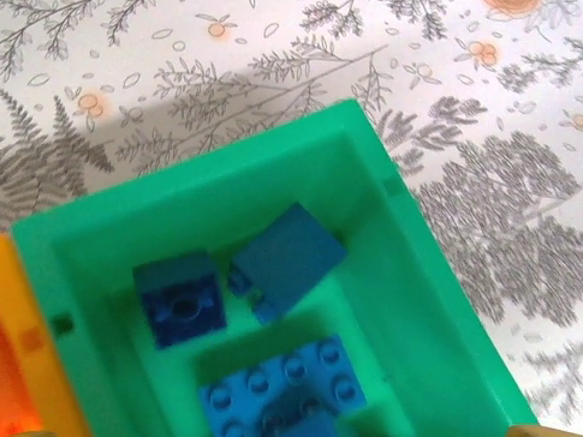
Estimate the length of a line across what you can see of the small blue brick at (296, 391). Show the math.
True size: about 6.3 cm
Edges: (210, 430), (352, 366)
Size in pixels = sqrt((352 - 210)^2 + (430 - 366)^2) = 156 px
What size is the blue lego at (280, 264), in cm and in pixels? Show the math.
True size: about 3.8 cm
Edges: (256, 287), (321, 225)
Size in pixels = sqrt((321 - 256)^2 + (287 - 225)^2) = 90 px
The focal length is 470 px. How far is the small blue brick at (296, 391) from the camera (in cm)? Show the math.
Distance = focal length * true size / size in pixels = 470 * 6.3 / 156 = 19.0 cm
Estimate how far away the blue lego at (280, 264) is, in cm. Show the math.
Distance = focal length * true size / size in pixels = 470 * 3.8 / 90 = 19.8 cm
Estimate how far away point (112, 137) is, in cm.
23.1
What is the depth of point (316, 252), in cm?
19.3
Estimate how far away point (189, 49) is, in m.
0.246
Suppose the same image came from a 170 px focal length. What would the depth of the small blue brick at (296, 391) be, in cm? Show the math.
Distance = focal length * true size / size in pixels = 170 * 6.3 / 156 = 6.9 cm
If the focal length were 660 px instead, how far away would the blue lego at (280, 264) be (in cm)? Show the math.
Distance = focal length * true size / size in pixels = 660 * 3.8 / 90 = 27.9 cm
